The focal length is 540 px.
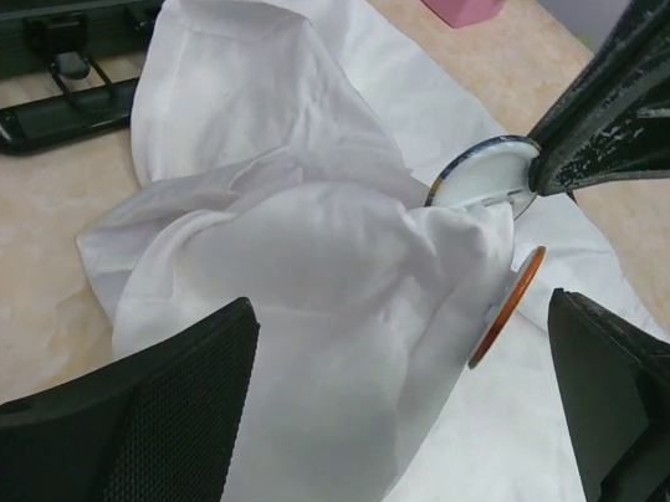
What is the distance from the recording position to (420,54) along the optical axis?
45.2cm

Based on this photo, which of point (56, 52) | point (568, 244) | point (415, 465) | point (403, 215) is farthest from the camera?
point (568, 244)

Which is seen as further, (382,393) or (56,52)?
(56,52)

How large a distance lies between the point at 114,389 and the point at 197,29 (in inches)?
12.46

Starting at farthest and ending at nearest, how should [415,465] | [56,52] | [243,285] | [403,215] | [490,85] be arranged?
[490,85]
[56,52]
[415,465]
[243,285]
[403,215]

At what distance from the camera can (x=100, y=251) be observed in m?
0.320

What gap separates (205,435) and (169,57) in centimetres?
29.9

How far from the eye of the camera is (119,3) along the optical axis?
1.168ft

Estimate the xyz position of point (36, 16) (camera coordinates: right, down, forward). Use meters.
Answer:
(-0.171, -0.136, 0.331)

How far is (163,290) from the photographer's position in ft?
0.623

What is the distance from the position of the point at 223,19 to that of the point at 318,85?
0.077 metres

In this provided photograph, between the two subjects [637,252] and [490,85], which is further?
[490,85]

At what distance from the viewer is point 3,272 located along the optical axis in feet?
1.003

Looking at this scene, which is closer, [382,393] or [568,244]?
[382,393]

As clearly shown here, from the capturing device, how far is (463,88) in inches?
17.54

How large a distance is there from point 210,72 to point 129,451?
312 mm

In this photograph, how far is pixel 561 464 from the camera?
1.132 ft

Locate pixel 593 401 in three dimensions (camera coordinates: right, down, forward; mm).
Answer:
(56, 33, 111)

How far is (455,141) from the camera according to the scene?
43.9 centimetres

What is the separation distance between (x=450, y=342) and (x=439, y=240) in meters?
0.030

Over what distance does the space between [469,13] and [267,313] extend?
19.76 inches

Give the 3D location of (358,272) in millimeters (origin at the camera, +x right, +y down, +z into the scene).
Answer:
(8, 7, 167)

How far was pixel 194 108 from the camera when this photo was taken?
1.168 feet
